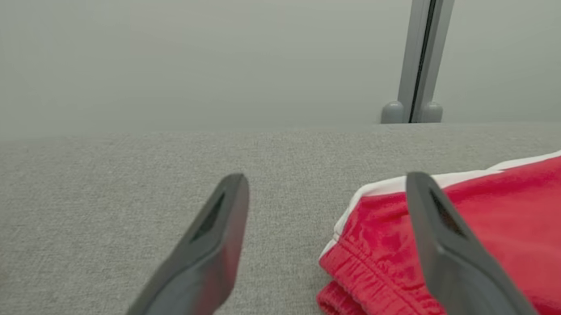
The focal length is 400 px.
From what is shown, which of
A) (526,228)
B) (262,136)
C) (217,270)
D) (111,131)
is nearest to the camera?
(217,270)

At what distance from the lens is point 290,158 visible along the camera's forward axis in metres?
0.33

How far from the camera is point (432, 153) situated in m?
0.33

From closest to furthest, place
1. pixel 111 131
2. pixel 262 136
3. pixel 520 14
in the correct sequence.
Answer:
1. pixel 262 136
2. pixel 520 14
3. pixel 111 131

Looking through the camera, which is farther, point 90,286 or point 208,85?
point 208,85

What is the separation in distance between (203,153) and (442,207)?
274 millimetres

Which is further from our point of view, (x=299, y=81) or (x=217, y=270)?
(x=299, y=81)

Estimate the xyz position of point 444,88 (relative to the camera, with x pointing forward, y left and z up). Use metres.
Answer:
(0.687, -0.298, 0.127)

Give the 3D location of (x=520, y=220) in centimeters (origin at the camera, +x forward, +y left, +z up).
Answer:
(21.1, -13.8, -3.7)

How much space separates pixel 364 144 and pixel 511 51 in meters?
0.48

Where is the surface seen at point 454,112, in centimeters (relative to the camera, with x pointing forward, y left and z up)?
(70.4, -32.7, 8.5)

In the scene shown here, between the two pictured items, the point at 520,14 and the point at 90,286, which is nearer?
the point at 90,286

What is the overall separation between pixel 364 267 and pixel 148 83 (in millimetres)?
599

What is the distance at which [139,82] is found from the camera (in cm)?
68.8

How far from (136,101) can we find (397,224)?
23.98 inches

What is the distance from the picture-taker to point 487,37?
63.2 cm

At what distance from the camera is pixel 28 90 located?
0.70 m

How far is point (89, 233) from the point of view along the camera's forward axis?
260 millimetres

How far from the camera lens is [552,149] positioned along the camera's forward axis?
12.63 inches

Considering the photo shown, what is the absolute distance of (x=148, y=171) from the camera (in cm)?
32.1

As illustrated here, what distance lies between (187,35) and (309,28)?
0.19 m

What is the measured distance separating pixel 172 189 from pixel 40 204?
3.42 inches

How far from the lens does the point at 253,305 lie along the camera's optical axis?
20.4 cm
